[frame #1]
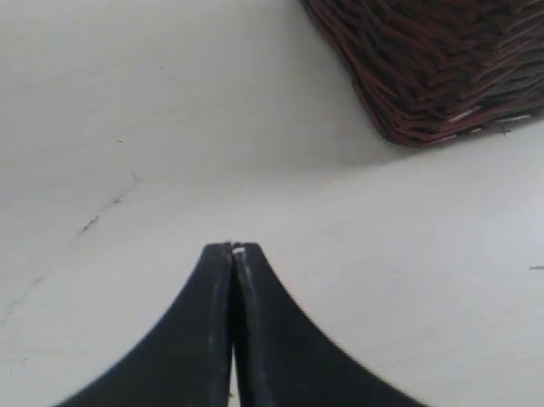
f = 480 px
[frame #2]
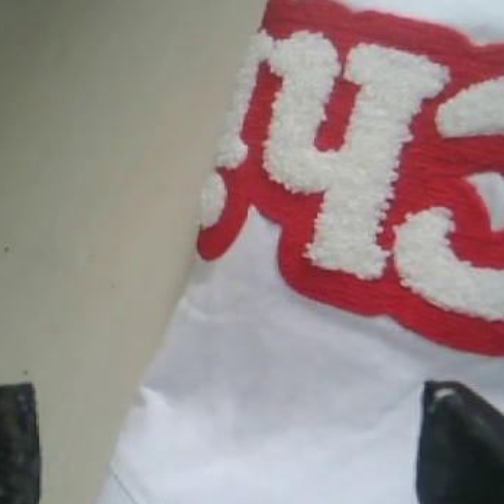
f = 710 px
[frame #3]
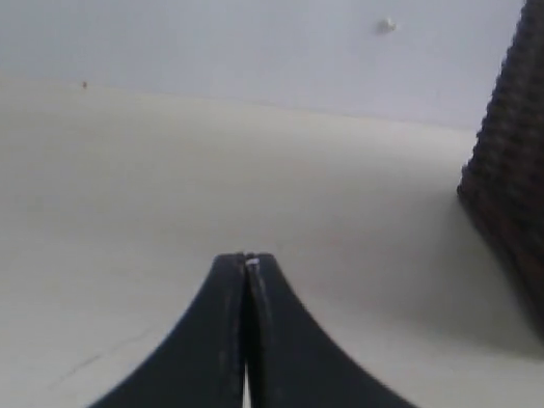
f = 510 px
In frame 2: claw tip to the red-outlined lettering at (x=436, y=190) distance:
13.0 cm
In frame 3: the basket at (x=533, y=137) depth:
42.0 cm
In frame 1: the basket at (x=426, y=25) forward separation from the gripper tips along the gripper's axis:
20.7 cm
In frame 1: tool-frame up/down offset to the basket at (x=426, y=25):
Up by 3.9 cm
